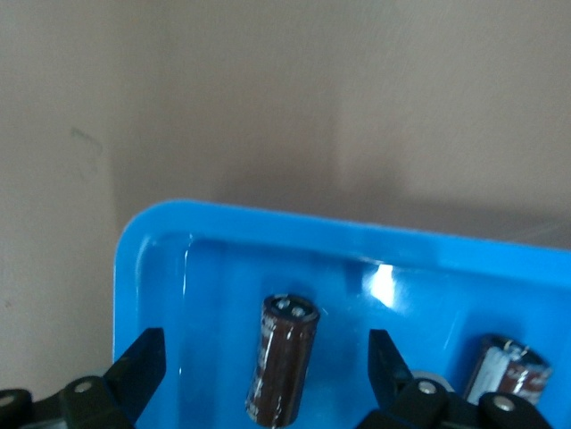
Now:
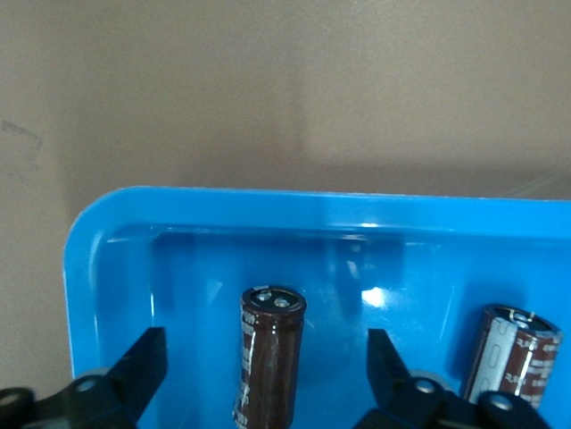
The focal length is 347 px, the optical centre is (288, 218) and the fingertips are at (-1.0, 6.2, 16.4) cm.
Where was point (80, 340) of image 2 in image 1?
[123, 325]
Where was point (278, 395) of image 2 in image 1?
[288, 392]
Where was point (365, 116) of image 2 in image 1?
[390, 152]
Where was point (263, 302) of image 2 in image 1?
[282, 310]
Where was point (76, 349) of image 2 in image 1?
[118, 332]
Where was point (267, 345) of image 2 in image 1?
[282, 348]
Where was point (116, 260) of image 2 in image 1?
[159, 260]
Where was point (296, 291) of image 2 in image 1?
[312, 302]
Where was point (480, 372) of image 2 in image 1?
[471, 395]
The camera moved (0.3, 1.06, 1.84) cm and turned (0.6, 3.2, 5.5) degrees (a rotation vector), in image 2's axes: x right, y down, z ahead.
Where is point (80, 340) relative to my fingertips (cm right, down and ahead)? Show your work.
In image 1: (123, 325)
Lens distortion: small
Corrected for the turn = (123, 325) rotated by (-0.6, -3.2, -5.5) degrees = (110, 349)
Parallax in x = 110 - 80 = 30 px
Pixels from centre = 110 - 288 = -178 px
Depth = (focal length * move right - pixels from centre * move ahead) / parallax = (347 * 0.3 - (-178) * 1.84) / 30 = (104.1 - (-327.52)) / 30 = 431.62 / 30 = 14.4 cm
Right of the camera = (x - centre x) * depth / focal length = (80 - 288) * 14.4 / 347 = -8.6 cm
Down from the camera = (y - centre y) * depth / focal length = (340 - 218) * 14.4 / 347 = 5.1 cm
Offset = (right, down, depth) - fingertips = (-8.6, 5.1, 14.4) - (-1.0, 6.2, 16.4) = (-7.6, -1.1, -2.0) cm
Would closing now pinch that exact spot? no
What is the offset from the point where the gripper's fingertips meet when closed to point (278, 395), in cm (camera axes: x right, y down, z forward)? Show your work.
In image 1: (288, 392)
Lens distortion: small
Corrected for the turn = (288, 392) rotated by (-0.6, -3.2, -5.5) degrees = (286, 397)
Parallax in x = 286 - 278 = 8 px, too small to triangulate
Depth ≈ 14.7 cm
Right of the camera = (x - centre x) * depth / focal length = (278 - 288) * 14.7 / 347 = -0.4 cm
Down from the camera = (y - centre y) * depth / focal length = (395 - 218) * 14.7 / 347 = 7.5 cm
Offset = (right, down, depth) - fingertips = (-0.4, 7.5, 14.7) - (-1.0, 6.2, 16.4) = (0.6, 1.3, -1.7) cm
Would closing now pinch that exact spot? maybe
